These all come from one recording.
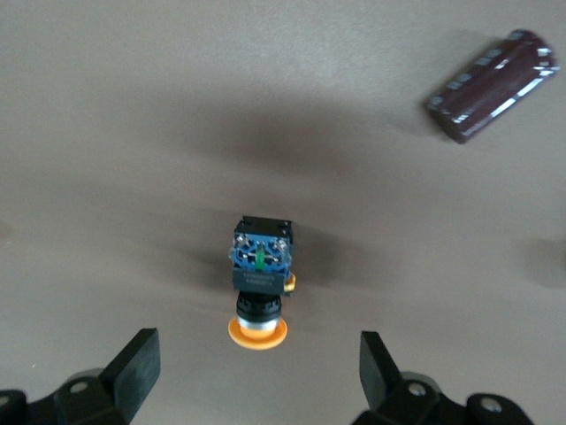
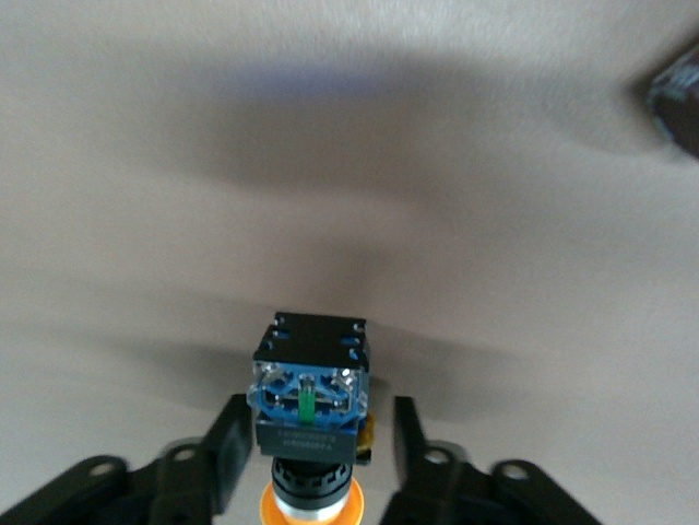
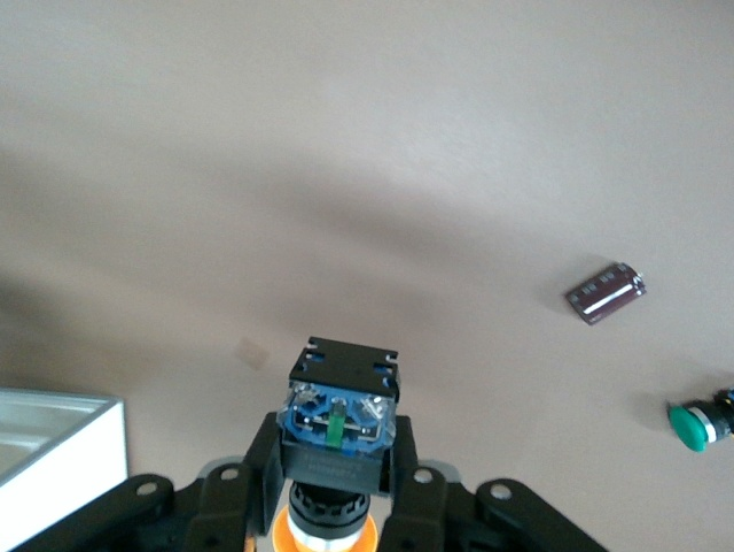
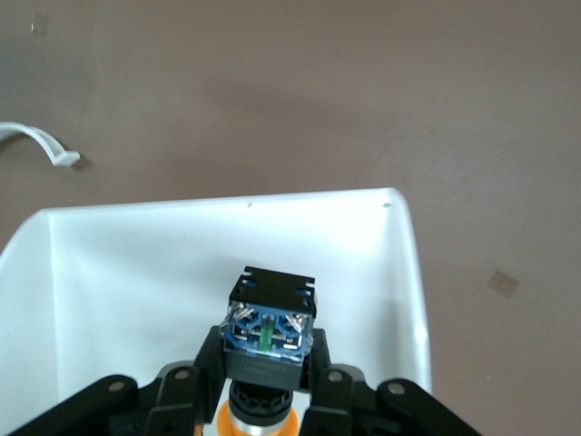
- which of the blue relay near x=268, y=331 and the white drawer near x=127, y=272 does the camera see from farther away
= white drawer
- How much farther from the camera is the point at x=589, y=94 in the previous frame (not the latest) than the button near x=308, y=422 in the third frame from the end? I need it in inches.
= 8.2
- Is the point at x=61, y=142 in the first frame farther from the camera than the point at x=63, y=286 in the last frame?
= no
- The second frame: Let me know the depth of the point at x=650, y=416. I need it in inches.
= 6.1
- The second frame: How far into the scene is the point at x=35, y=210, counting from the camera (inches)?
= 5.4
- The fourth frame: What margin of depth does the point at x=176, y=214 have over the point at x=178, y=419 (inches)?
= 6.7
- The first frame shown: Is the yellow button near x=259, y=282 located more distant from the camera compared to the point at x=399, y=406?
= yes
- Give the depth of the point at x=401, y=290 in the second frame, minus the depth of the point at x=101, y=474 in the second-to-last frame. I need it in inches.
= -11.4
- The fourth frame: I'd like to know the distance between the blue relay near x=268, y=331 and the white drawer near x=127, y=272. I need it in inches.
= 7.4
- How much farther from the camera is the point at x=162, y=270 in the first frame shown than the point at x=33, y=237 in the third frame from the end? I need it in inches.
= 3.8
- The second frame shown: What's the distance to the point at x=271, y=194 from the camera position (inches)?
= 5.1
